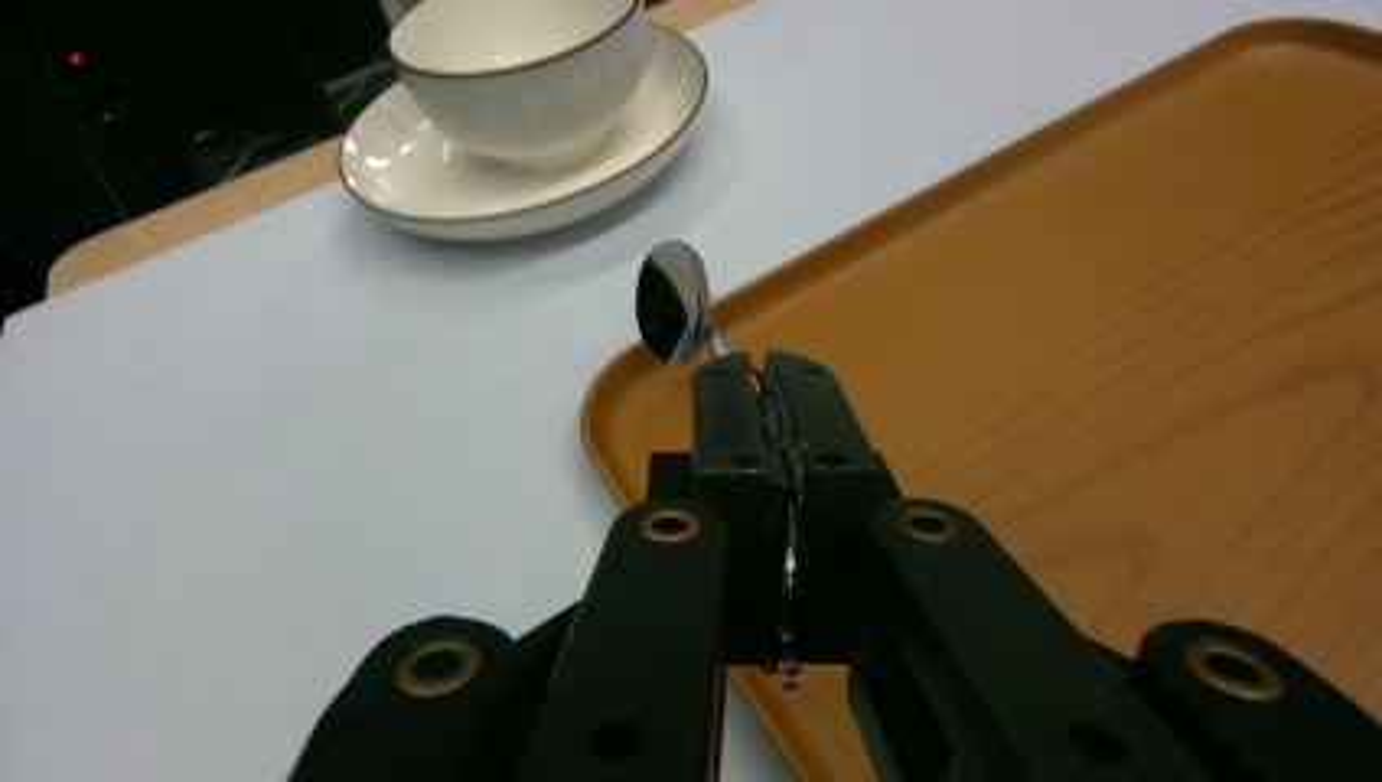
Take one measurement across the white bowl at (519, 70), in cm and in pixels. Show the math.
Physical span ~ 9.7 cm
Edges: (405, 84), (637, 84)
Span in the image = 637 - 405 = 232 px
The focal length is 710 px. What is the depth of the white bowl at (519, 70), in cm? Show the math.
Depth = focal length * physical span / span in the image = 710 * 9.7 / 232 = 29.7 cm
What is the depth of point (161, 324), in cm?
32.6
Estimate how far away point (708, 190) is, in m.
0.328
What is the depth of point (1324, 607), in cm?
17.4
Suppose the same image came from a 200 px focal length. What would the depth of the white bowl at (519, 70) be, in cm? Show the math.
Depth = focal length * physical span / span in the image = 200 * 9.7 / 232 = 8.4 cm
